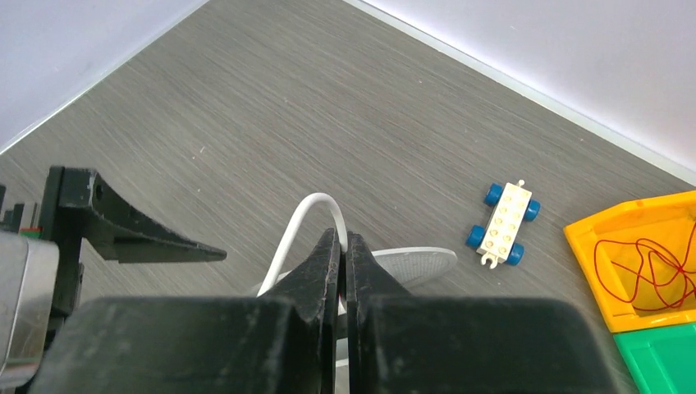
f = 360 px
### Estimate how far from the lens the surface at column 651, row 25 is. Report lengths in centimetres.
39.2cm

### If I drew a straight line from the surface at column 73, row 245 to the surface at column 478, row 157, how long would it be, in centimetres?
45.2cm

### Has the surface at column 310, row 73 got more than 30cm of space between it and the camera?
Yep

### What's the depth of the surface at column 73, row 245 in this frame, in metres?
0.174m

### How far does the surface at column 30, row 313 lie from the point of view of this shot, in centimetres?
10.4cm

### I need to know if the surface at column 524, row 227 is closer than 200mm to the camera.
Nope

